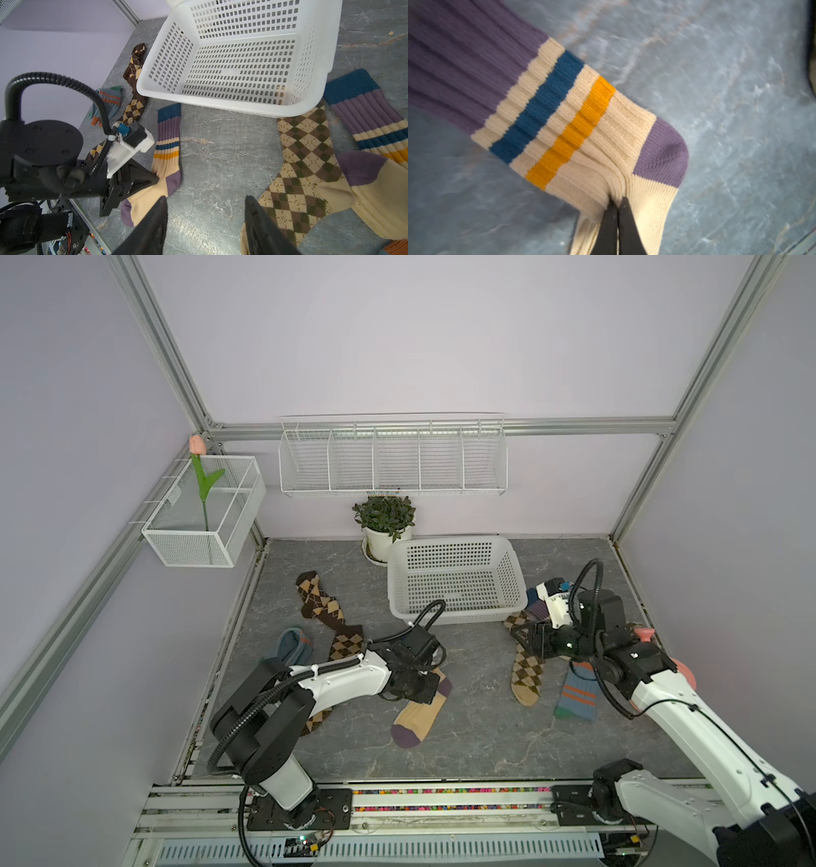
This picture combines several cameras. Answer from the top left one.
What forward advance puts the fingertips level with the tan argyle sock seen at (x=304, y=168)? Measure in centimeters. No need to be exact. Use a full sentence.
Measured along the approach axis, the fingertips are short of the tan argyle sock seen at (x=304, y=168) by 11 cm.
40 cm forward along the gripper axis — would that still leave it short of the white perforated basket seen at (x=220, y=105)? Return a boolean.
false
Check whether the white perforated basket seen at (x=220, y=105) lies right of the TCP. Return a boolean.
true
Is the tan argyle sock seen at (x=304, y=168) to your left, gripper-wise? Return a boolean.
false
